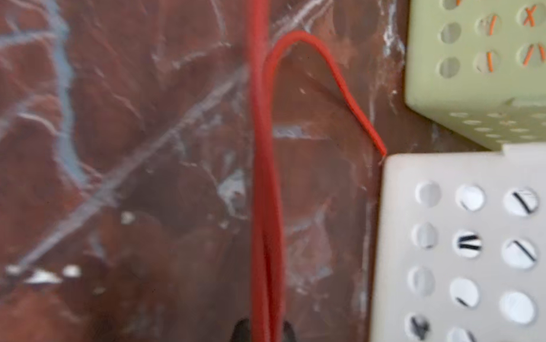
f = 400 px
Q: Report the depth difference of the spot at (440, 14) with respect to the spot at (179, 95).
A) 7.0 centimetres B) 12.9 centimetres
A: A
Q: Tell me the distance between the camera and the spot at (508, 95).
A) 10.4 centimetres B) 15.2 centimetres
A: B
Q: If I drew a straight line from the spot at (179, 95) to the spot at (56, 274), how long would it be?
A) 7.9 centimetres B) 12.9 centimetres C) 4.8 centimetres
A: C
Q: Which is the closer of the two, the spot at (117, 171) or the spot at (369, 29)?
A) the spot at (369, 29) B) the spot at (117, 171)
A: B
